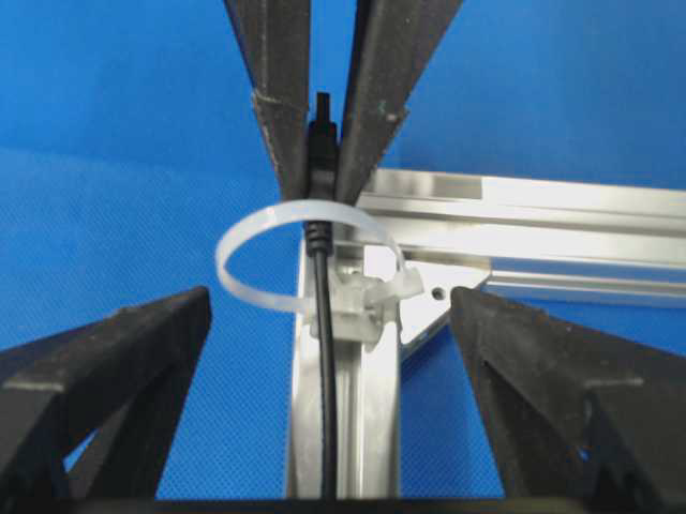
Query: how far away is point [382, 456] from the camera in this shot
Give it in cm. Leave out the unit.
Result: 17.9
Query: From this vantage point, how far off is point [493, 238], in cm? Leave out the unit.
Result: 20.8
Query: Distance from point [653, 241] to point [382, 456], in cm? Leave out the unit.
Result: 10.6
Query: How far does the camera sit from point [430, 402], in cm? Leave out the unit.
Result: 21.2
Query: How far does point [571, 184] lie from the point of view of this shot, in cm? Leave out the unit.
Result: 21.7
